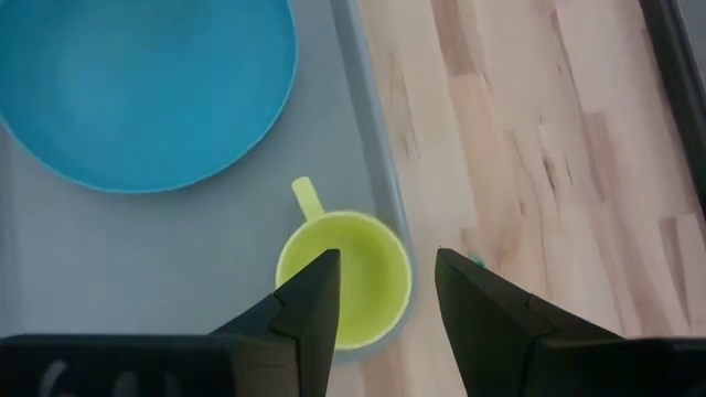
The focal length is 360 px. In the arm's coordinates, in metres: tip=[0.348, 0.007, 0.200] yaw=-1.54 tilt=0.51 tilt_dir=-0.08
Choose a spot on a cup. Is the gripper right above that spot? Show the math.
Cup: at (376, 268)
Spot straight below the gripper: (352, 257)
Error right in the image ≈ 0.020 m
Error up in the image ≈ -0.009 m
Image right, in the arm's axes = (cos(yaw), sin(yaw)) = (cos(-1.54), sin(-1.54)) = (0.031, -1.000)
Image up, in the arm's axes = (-sin(yaw), cos(yaw)) = (1.000, 0.031)
Move = error right * image right + error up * image up = 0.020 * (0.031, -1.000) + (-0.009) * (1.000, 0.031) = (-0.008, -0.020) m
New position = tip + move = (0.348, 0.007) + (-0.008, -0.020) = (0.340, -0.013) m
Distance to move = sqrt((-0.008)^2 + (-0.020)^2) = 0.022 m
Lined up (within 0.02 m)? 0.022 >= 0.02, so no
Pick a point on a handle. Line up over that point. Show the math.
Handle: at (305, 192)
Spot straight below the gripper: (352, 257)
Error right in the image ≈ -0.036 m
Error up in the image ≈ 0.045 m
Image right, in the arm's axes = (cos(yaw), sin(yaw)) = (cos(-1.54), sin(-1.54)) = (0.031, -1.000)
Image up, in the arm's axes = (-sin(yaw), cos(yaw)) = (1.000, 0.031)
Move = error right * image right + error up * image up = -0.036 * (0.031, -1.000) + 0.045 * (1.000, 0.031) = (0.044, 0.037) m
New position = tip + move = (0.348, 0.007) + (0.044, 0.037) = (0.392, 0.044) m
Distance to move = sqrt(0.044^2 + 0.037^2) = 0.057 m
Lined up to begin with (within 0.02 m)? 0.057 >= 0.02, so no
